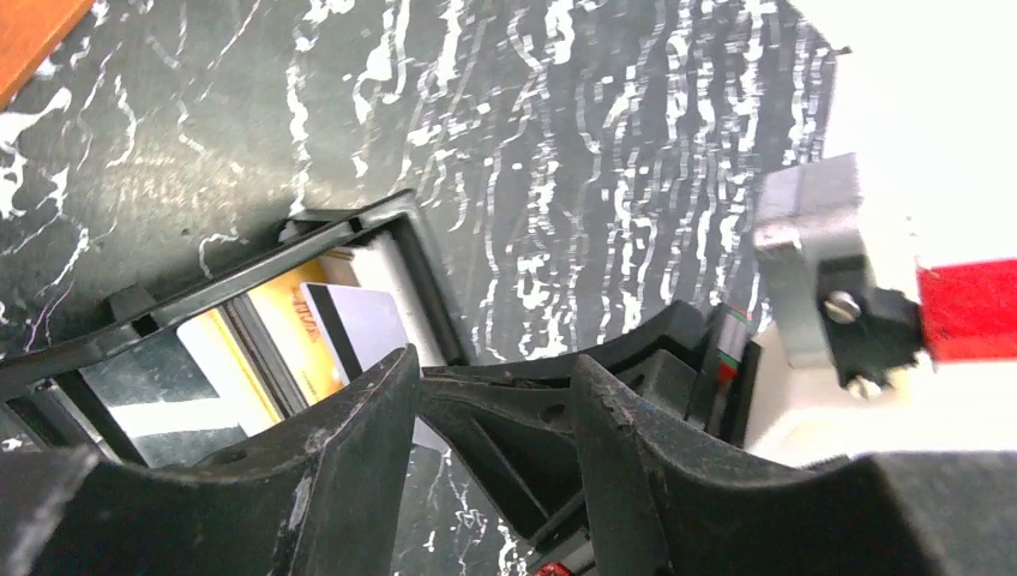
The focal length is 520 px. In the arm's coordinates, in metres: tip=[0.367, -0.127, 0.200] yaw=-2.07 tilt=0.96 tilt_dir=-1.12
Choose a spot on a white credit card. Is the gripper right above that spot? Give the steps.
White credit card: at (357, 317)
Where the gripper would land: (363, 313)
Gap right in the image ≈ -0.001 m
Gap up in the image ≈ -0.002 m
Image right, in the arm's axes = (cos(yaw), sin(yaw)) = (cos(-2.07), sin(-2.07)) = (-0.479, -0.878)
Image up, in the arm's axes = (-sin(yaw), cos(yaw)) = (0.878, -0.479)
Move = gap right · image right + gap up · image up = -0.001 · (-0.479, -0.878) + (-0.002) · (0.878, -0.479) = (-0.001, 0.002) m
Target = tip + move = (0.367, -0.127) + (-0.001, 0.002) = (0.366, -0.125) m
Distance to move = √((-0.001)² + 0.002²) = 0.002 m
Lined up (within 0.02 m)? 0.002 < 0.02, so yes
